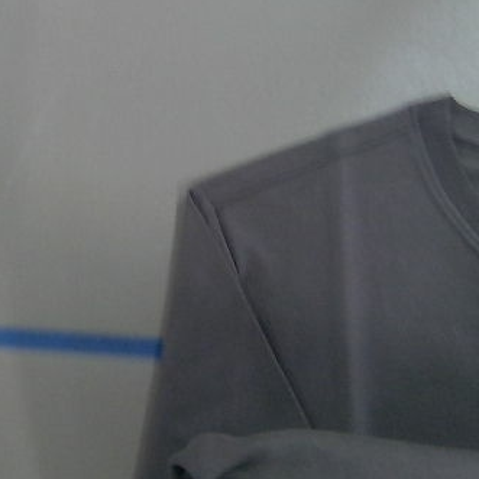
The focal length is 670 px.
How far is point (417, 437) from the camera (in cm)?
32.9
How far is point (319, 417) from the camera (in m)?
0.332
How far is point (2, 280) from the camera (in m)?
0.353
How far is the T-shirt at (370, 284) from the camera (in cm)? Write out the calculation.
Actual span ~ 16.3 cm
Opposite edges: (356, 125), (385, 435)
Span in the image = sqrt((385 - 356)**2 + (435 - 125)**2) = 311 px
Distance = focal length * actual span / span in the image = 670 * 16.3 / 311 = 35.1 cm
